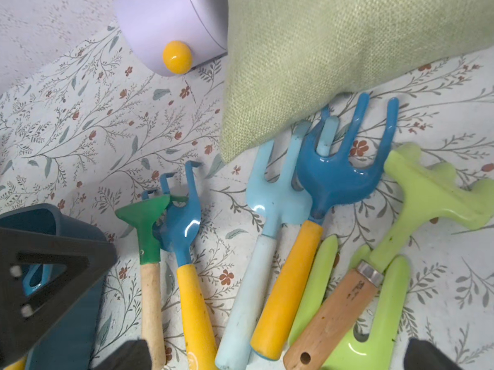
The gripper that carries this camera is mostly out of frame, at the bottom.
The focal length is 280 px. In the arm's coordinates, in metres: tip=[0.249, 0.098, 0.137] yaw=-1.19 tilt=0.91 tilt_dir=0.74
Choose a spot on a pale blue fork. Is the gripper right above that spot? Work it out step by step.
Pale blue fork: at (271, 201)
Where the gripper would land: (343, 338)
Error right in the image ≈ -0.058 m
Error up in the image ≈ 0.102 m
Image right, in the arm's axes = (cos(yaw), sin(yaw)) = (cos(-1.19), sin(-1.19)) = (0.372, -0.928)
Image up, in the arm's axes = (-sin(yaw), cos(yaw)) = (0.928, 0.372)
Move = error right * image right + error up * image up = -0.058 * (0.372, -0.928) + 0.102 * (0.928, 0.372) = (0.073, 0.092) m
New position = tip + move = (0.249, 0.098) + (0.073, 0.092) = (0.322, 0.190) m
Length of the move = sqrt(0.073^2 + 0.092^2) = 0.117 m
Lined up (within 0.02 m)? 0.117 >= 0.02, so no
